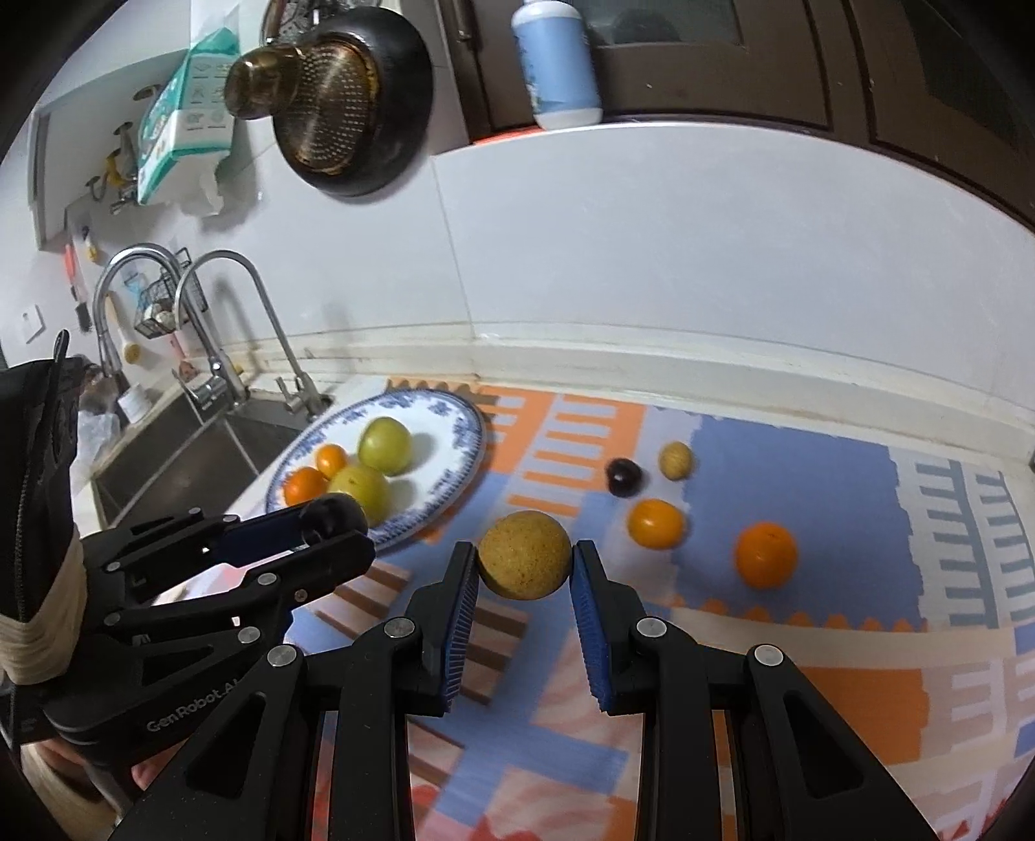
estimated width of the yellow fruit @ (526, 553) ... 3 centimeters
which nearer the blue-and-white plate vs the orange @ (767, 550) ... the orange
